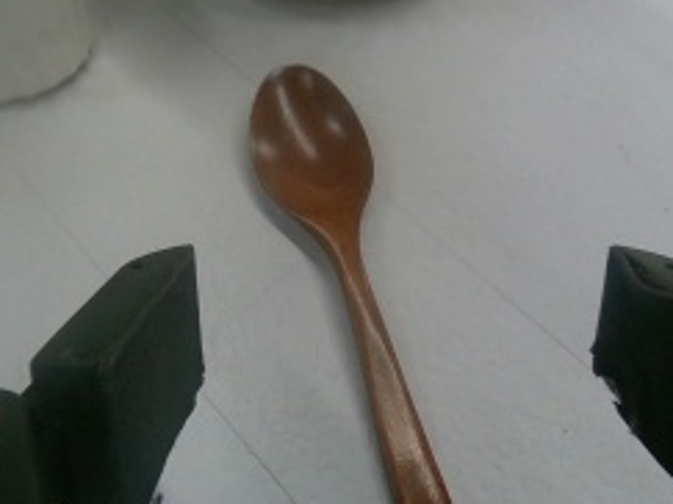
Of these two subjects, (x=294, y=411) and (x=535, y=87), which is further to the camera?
(x=535, y=87)

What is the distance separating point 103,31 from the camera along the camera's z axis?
25.4cm

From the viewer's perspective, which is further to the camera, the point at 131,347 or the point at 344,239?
the point at 344,239

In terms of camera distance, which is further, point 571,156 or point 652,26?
point 652,26

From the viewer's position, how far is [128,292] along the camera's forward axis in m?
0.085

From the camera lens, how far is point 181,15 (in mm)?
261

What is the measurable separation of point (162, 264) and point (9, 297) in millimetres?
125

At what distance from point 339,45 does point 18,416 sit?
0.218 metres

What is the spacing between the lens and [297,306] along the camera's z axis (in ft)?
0.635

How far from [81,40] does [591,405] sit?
8.83 inches

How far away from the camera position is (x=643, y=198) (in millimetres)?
221

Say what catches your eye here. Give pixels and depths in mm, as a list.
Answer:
- spoon (342,239): 199 mm

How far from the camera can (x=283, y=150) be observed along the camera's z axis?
0.672 feet

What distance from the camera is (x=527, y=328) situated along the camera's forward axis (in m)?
0.193

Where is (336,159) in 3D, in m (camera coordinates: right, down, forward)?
(0.000, -0.032, 0.205)

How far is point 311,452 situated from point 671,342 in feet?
0.372

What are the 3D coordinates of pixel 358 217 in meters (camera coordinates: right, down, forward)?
(0.008, -0.012, 0.205)

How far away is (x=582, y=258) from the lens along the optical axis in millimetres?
207
